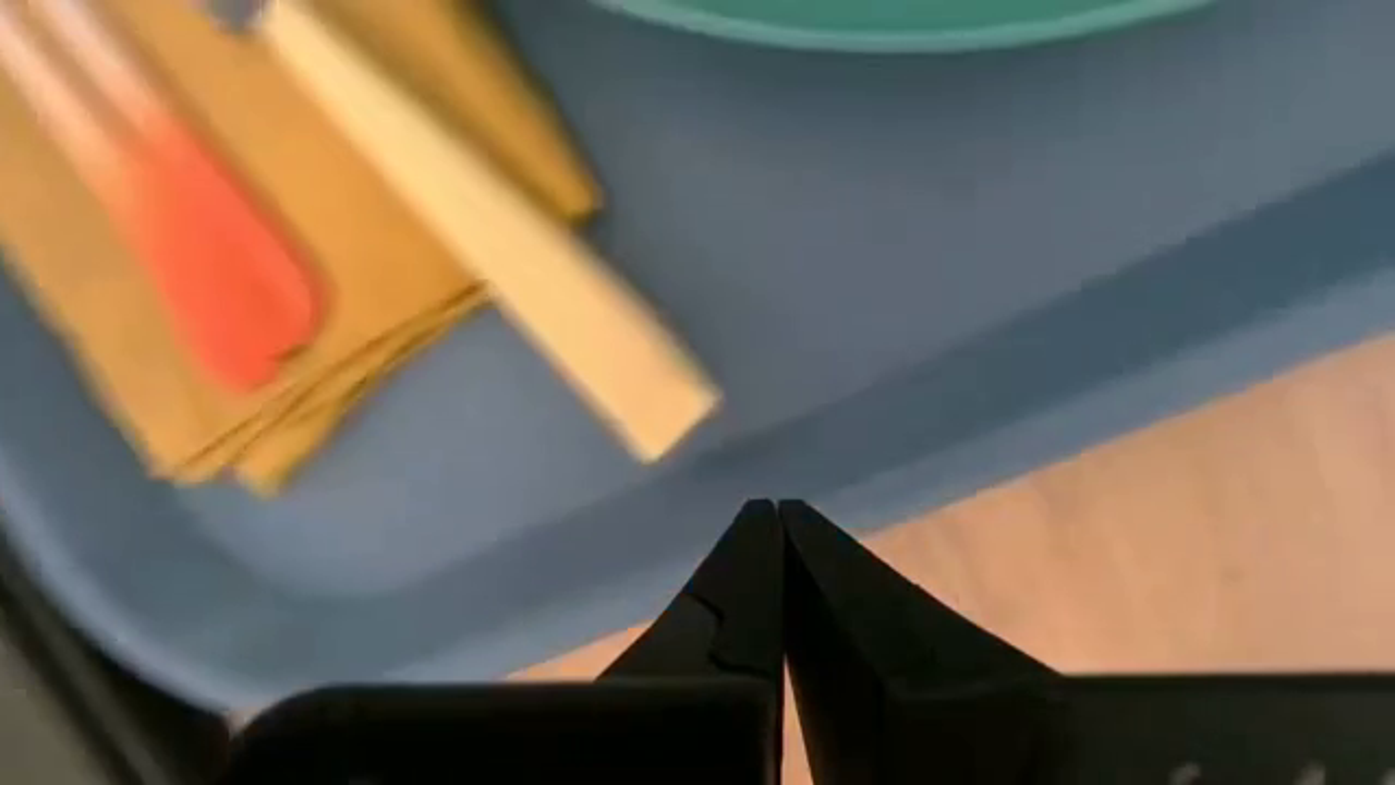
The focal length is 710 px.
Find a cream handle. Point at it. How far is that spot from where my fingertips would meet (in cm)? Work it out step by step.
Where the fingertips would meet: at (768, 524), depth ≈ 11.0 cm
Cream handle: at (569, 304), depth ≈ 12.8 cm
Forward = object depth - fingertip depth = 12.8 - 11.0 = 1.8 cm
Right of the fingertips ≈ -3.4 cm
Down from the fingertips ≈ -3.6 cm
Straight-line distance = √(forward² + right² + down²) = √(1.8² + (-3.4)² + (-3.6)²) = 5.3 cm
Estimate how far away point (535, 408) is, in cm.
14.9
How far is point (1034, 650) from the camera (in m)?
0.148
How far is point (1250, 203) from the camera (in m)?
0.123
